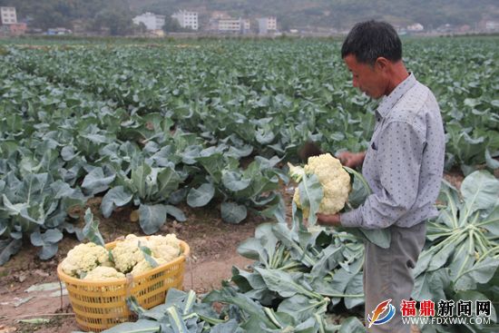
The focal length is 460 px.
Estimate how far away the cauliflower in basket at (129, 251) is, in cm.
300.4
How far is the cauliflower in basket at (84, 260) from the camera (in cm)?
294.9
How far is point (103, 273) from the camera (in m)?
2.811
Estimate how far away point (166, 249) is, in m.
3.148
